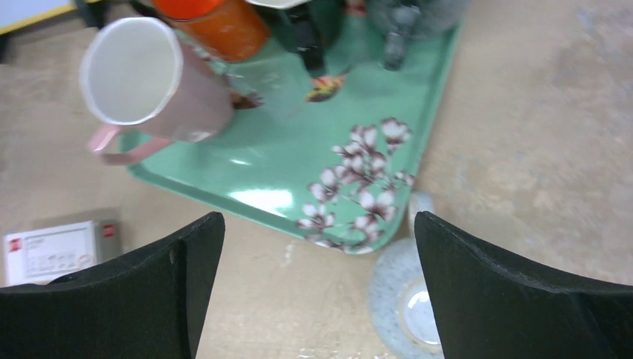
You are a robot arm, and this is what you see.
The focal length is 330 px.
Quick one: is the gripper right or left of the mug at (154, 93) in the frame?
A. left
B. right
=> B
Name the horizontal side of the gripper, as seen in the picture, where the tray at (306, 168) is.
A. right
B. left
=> B
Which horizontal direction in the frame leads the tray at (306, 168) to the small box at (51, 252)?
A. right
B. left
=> B
